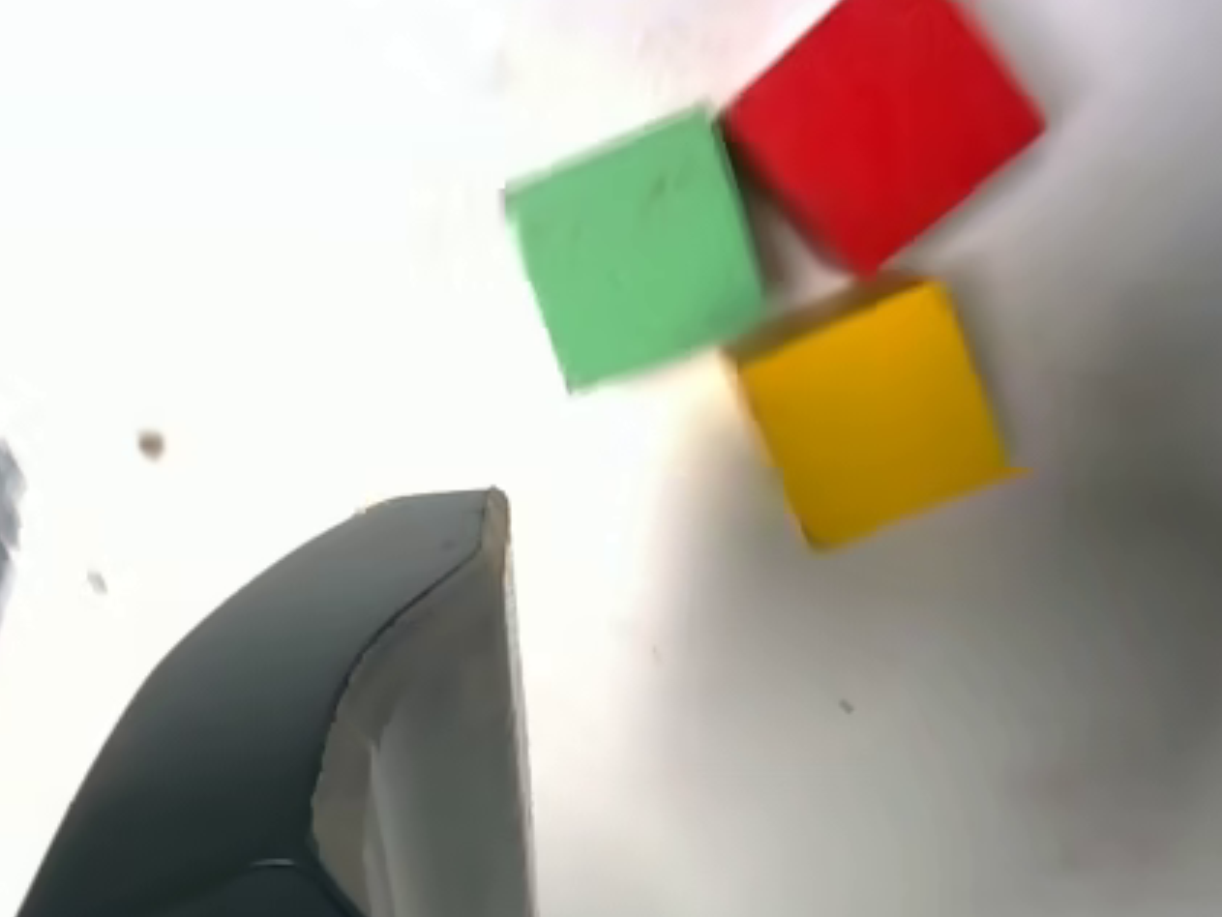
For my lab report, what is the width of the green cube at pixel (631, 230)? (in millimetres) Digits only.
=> 39
